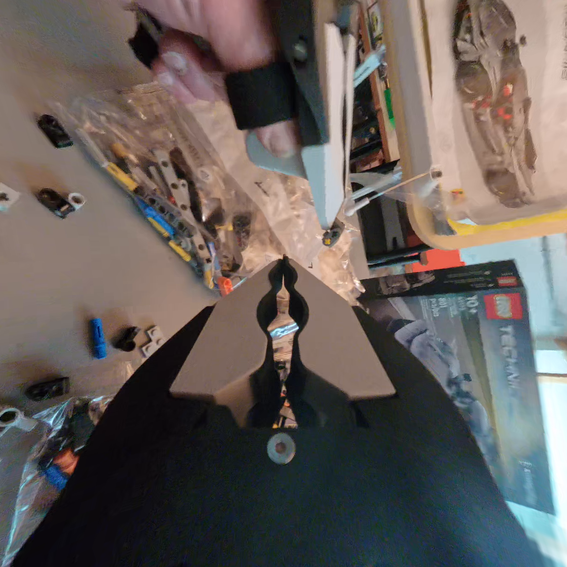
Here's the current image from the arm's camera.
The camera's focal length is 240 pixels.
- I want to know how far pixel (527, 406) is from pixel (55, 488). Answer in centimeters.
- 55.9 centimeters
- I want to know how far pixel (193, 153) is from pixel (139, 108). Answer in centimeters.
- 4.5 centimeters
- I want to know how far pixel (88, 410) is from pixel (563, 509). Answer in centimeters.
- 793.5 centimeters
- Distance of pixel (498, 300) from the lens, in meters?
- 0.360 meters
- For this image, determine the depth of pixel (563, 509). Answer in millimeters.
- 4393 millimeters
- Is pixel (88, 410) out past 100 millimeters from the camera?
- Yes
